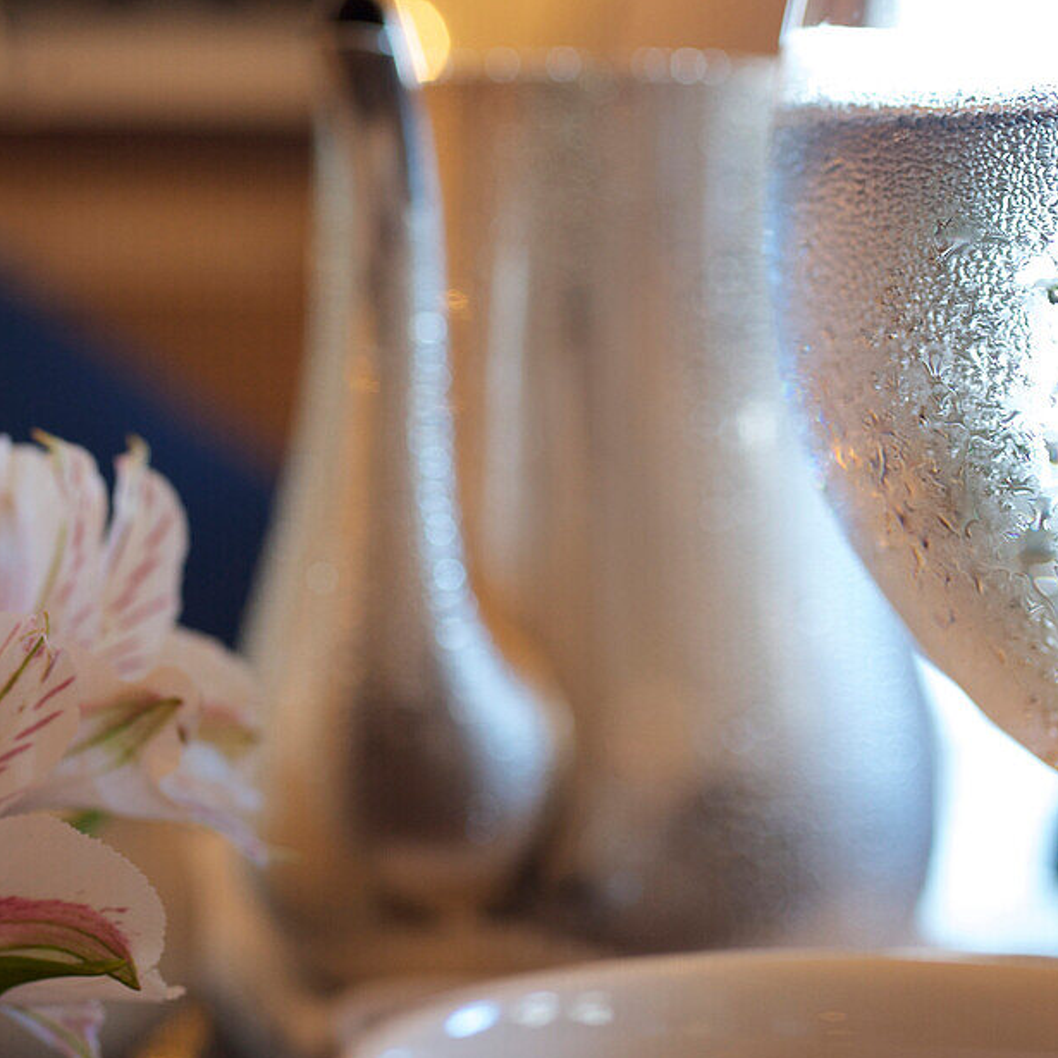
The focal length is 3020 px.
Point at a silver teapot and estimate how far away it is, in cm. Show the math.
Pixel: (559, 551)
Endpoints: (506, 59), (604, 945)
Size in pixels = sqrt((604 - 506)^2 + (945 - 59)^2) = 891 px
Actual size: about 17.1 cm
Depth = focal length * actual size / size in pixels = 3020 * 17.1 / 891 = 58.0 cm
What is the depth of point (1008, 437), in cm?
38.0
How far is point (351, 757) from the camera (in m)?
0.574
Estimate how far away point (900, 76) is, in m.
0.386
